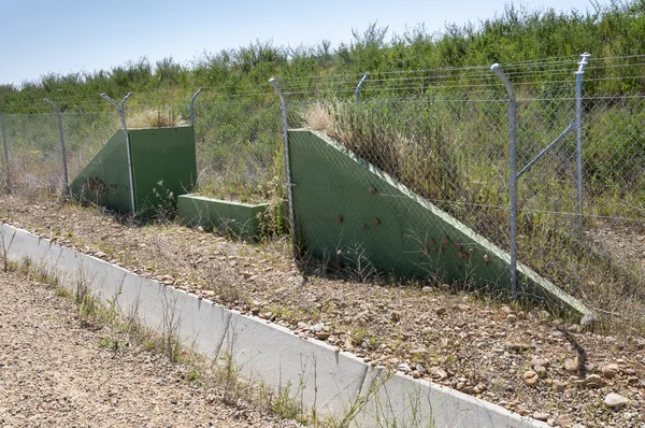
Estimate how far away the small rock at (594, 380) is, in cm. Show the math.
Opposite edges: (584, 381), (603, 381)
Actual size ≈ 13.1 cm
Apparent size = 603 - 584 = 19 px
Focal length ≈ 670 px
Distance from the camera = focal length * actual size / apparent size = 670 * 13.1 / 19 = 461.9 cm
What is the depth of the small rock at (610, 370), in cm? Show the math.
Opposite edges: (600, 370), (619, 370)
Actual size ≈ 13.0 cm
Apparent size = 619 - 600 = 19 px
Distance from the camera = focal length * actual size / apparent size = 670 * 13.0 / 19 = 458.4 cm
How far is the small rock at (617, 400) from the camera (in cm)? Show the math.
Opposite edges: (603, 400), (628, 400)
Actual size ≈ 16.3 cm
Apparent size = 628 - 603 = 25 px
Distance from the camera = focal length * actual size / apparent size = 670 * 16.3 / 25 = 436.8 cm
